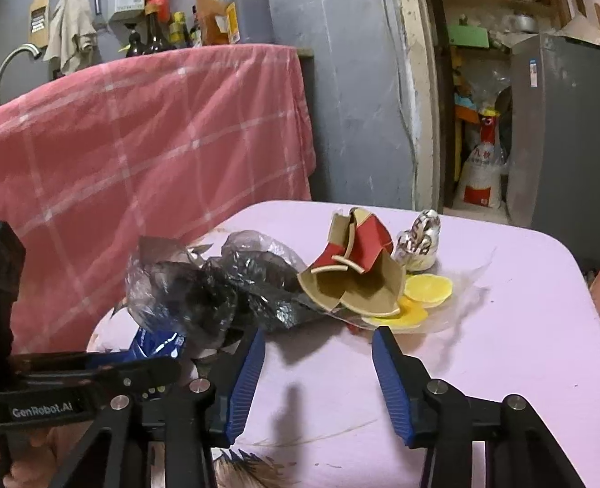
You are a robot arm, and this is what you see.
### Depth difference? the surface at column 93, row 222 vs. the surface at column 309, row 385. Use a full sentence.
How much farther the surface at column 93, row 222 is than the surface at column 309, row 385 from the camera: 8.7 cm.

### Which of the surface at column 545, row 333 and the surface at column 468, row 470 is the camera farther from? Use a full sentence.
Of the surface at column 545, row 333 and the surface at column 468, row 470, the camera is farther from the surface at column 545, row 333.

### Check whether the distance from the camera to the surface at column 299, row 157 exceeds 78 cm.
no

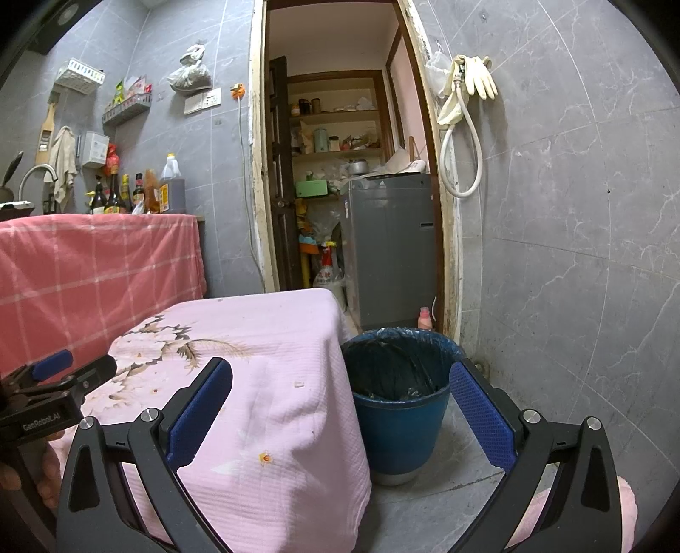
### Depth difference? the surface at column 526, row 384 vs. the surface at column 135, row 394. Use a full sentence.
How much farther the surface at column 526, row 384 is than the surface at column 135, row 394 from the camera: 39.8 cm.

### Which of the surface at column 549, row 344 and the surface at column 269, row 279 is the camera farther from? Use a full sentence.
Of the surface at column 549, row 344 and the surface at column 269, row 279, the camera is farther from the surface at column 269, row 279.

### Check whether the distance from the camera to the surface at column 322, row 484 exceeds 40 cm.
no

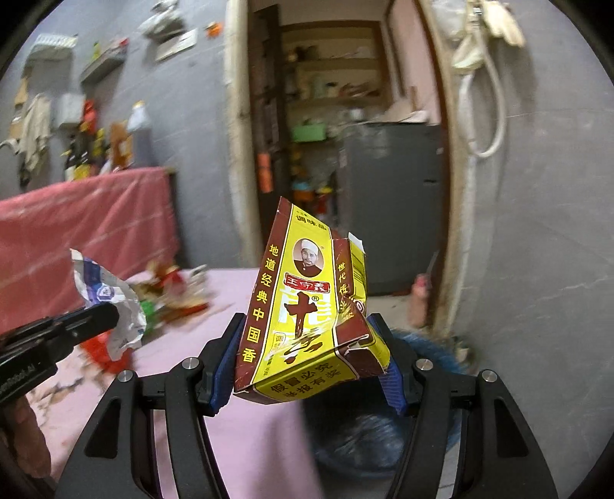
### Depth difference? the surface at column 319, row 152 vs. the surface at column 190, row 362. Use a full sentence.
How much farther the surface at column 319, row 152 is than the surface at column 190, row 362 from the camera: 163.1 cm.

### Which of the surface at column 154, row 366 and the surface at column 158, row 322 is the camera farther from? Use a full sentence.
Of the surface at column 154, row 366 and the surface at column 158, row 322, the camera is farther from the surface at column 158, row 322.

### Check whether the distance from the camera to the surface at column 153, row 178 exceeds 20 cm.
yes

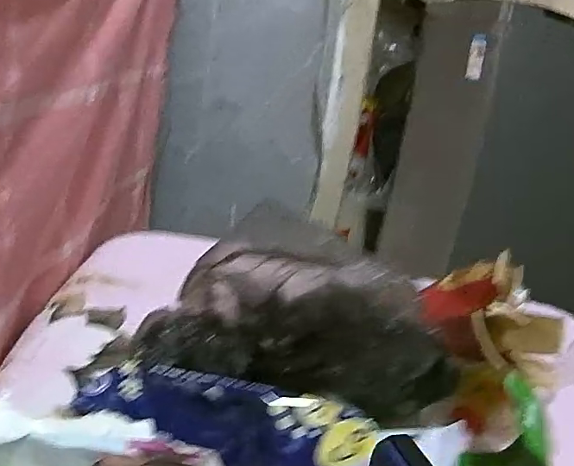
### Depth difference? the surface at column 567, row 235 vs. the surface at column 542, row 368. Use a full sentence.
How much farther the surface at column 567, row 235 is than the surface at column 542, row 368 from the camera: 87.5 cm.

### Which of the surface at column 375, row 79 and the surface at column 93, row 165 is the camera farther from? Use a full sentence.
Of the surface at column 375, row 79 and the surface at column 93, row 165, the camera is farther from the surface at column 375, row 79.

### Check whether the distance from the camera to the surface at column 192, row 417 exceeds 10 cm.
yes

